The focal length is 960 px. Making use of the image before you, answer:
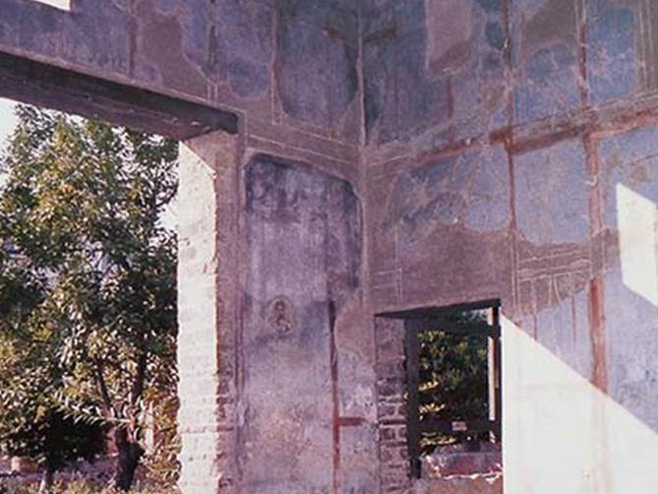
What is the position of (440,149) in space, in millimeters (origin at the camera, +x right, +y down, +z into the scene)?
(750, -660, 6480)

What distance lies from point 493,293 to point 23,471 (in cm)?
1405

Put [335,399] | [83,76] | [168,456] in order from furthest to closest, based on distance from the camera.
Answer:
[168,456] → [335,399] → [83,76]

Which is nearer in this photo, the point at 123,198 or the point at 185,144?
the point at 185,144

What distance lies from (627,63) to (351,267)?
7.44ft

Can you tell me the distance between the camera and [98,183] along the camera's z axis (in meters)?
12.0

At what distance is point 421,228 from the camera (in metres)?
6.53

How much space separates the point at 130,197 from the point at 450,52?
6430mm

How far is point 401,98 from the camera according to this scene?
22.2 ft

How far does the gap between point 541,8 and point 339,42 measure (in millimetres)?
1524

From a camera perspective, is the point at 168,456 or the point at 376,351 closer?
the point at 376,351

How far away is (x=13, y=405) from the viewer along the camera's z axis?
1222 centimetres

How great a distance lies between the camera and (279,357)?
6.06 m

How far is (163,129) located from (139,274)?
561 centimetres

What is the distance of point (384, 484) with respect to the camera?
6575 mm

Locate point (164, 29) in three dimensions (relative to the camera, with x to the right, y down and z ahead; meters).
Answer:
(-0.98, -1.30, 5.82)

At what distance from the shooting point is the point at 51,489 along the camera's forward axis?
13.3 metres

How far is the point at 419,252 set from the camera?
652 cm

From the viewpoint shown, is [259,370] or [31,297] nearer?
[259,370]

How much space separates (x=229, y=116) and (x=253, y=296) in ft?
3.75

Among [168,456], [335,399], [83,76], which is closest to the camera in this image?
[83,76]

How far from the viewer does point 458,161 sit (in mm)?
6365

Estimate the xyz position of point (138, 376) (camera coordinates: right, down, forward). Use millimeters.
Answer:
(-2321, 1575, 11699)
